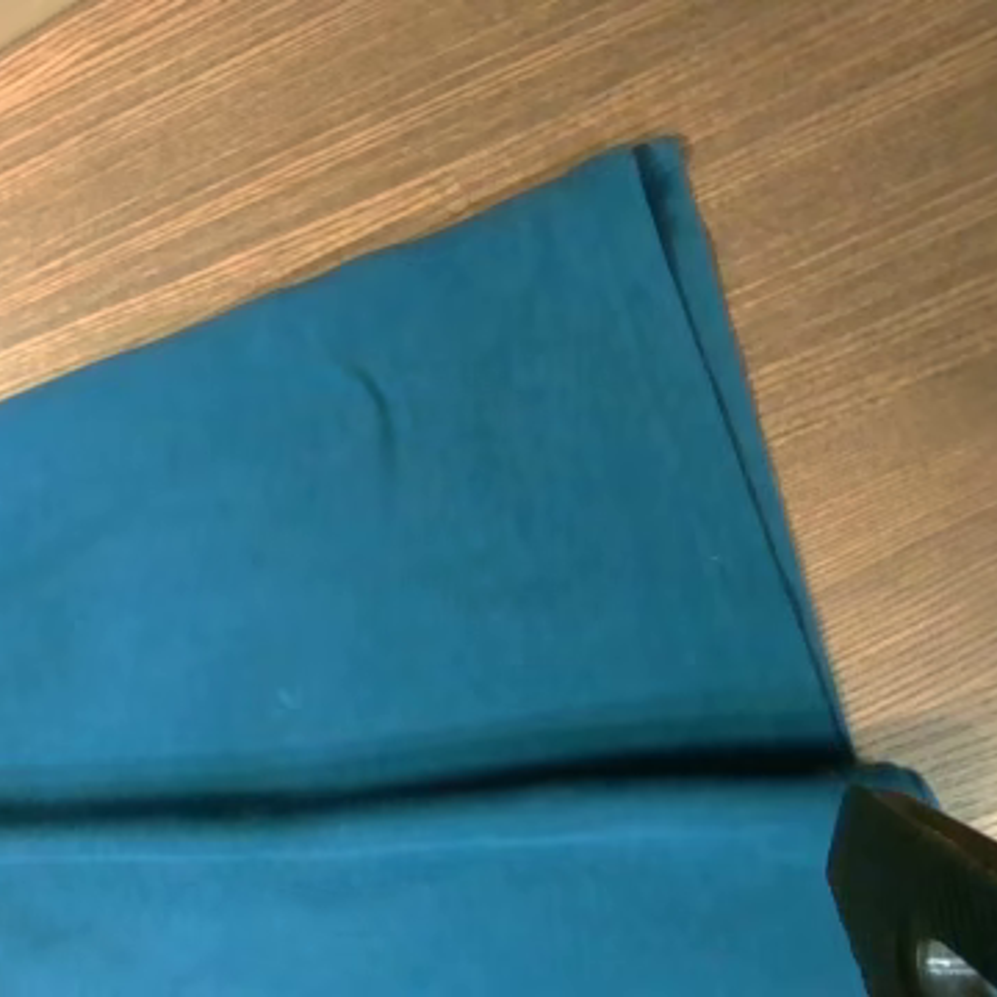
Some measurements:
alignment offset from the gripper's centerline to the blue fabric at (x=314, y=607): Left 4 cm, down 11 cm.
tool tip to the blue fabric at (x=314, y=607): 25 cm.
